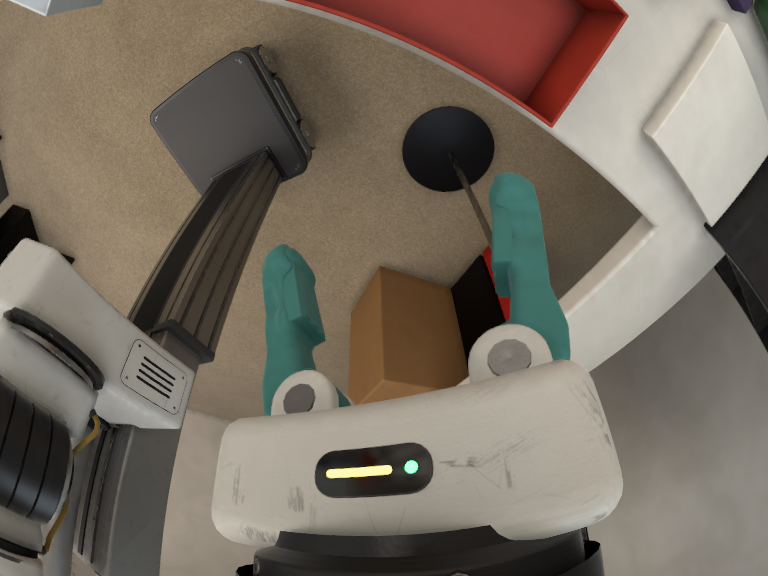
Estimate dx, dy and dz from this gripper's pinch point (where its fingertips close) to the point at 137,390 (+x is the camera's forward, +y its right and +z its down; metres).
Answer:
(0.136, -0.258, 0.128)

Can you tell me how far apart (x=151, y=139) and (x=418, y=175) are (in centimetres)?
112.7

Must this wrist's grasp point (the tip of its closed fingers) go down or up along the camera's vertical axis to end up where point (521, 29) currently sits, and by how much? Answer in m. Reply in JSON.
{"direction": "up", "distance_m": 0.296}

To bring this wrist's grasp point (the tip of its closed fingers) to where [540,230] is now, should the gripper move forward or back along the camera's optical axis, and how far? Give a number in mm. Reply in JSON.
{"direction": "back", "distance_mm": 35}

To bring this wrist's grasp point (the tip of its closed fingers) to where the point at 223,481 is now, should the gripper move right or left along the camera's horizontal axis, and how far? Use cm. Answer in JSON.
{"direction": "left", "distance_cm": 3.4}

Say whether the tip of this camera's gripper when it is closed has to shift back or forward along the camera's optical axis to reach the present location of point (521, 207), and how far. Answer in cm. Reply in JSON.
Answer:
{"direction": "back", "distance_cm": 2.9}

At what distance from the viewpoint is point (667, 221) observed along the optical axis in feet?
1.632

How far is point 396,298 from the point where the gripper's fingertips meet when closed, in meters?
1.353

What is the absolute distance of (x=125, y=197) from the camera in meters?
1.181

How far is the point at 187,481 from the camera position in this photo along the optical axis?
2528 millimetres

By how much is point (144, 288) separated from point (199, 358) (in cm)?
25.9

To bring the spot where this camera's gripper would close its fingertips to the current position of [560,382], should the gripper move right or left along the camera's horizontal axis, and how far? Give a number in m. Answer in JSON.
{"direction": "right", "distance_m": 0.022}

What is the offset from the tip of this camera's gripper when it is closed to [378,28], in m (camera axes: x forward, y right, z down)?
(0.115, -0.009, -0.219)

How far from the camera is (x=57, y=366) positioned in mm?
183

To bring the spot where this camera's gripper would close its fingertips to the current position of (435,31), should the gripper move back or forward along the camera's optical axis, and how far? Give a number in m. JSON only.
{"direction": "forward", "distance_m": 0.177}

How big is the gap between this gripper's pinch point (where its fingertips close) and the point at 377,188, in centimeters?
121.2

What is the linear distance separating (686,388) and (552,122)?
6.688 ft

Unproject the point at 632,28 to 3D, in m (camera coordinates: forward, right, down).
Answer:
(0.253, 0.346, -0.362)

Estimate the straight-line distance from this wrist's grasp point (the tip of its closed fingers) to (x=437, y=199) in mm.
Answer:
1264

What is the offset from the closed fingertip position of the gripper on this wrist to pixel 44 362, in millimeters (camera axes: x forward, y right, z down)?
(50, -306, 88)
